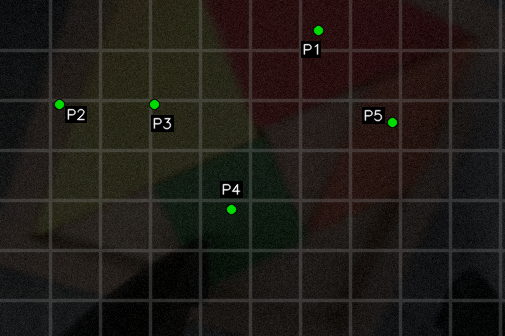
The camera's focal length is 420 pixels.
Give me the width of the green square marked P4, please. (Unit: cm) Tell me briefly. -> 3.9 centimeters or so.
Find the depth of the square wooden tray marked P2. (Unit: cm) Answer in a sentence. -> I'd estimate 12.4 centimeters.
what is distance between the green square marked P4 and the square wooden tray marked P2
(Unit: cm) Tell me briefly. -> ~6.2 centimeters
